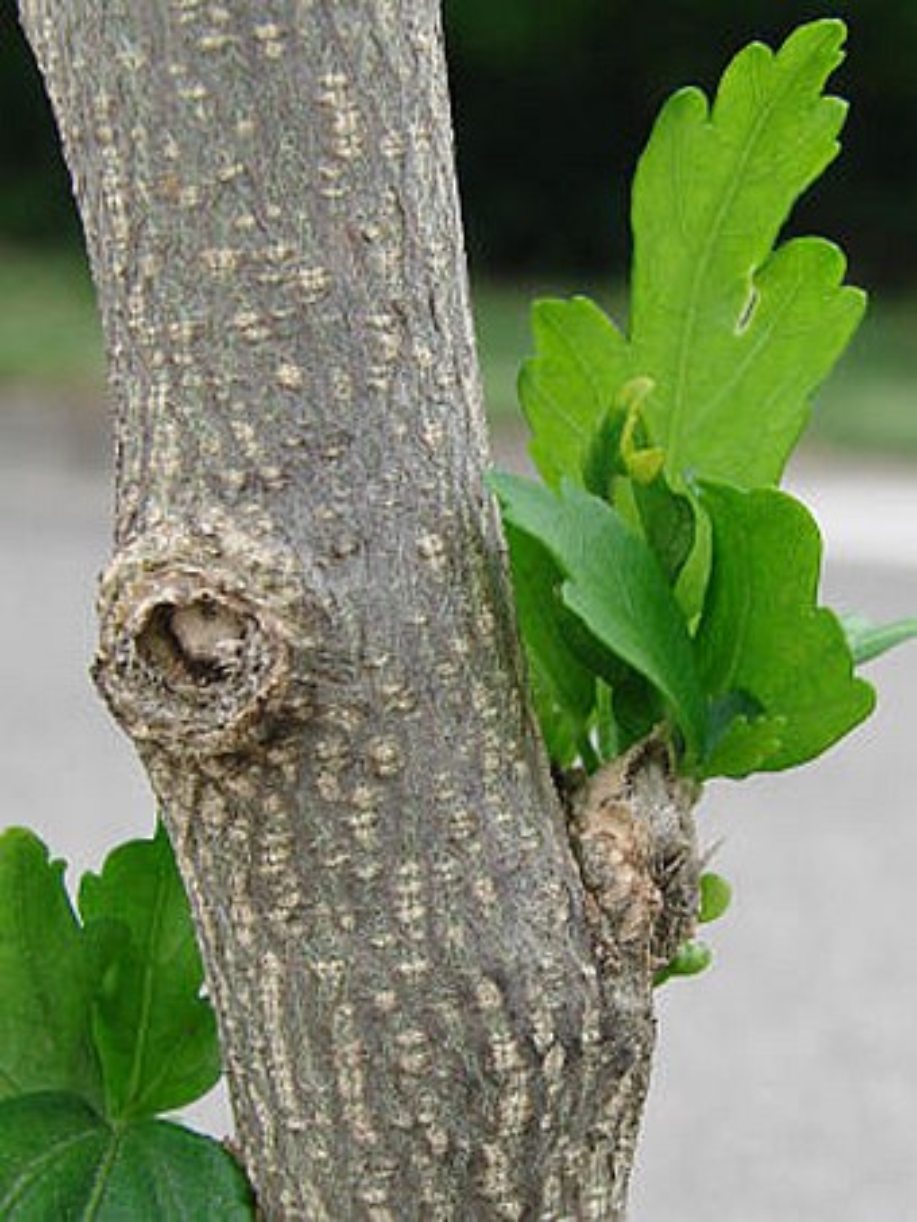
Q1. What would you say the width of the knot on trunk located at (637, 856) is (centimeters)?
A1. 1.1

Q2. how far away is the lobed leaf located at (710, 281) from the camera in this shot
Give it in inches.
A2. 14.7

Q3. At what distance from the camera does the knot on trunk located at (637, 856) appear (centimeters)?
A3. 36.2

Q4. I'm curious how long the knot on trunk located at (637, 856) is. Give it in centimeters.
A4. 2.1

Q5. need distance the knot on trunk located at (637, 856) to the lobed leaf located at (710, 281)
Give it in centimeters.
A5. 5.6

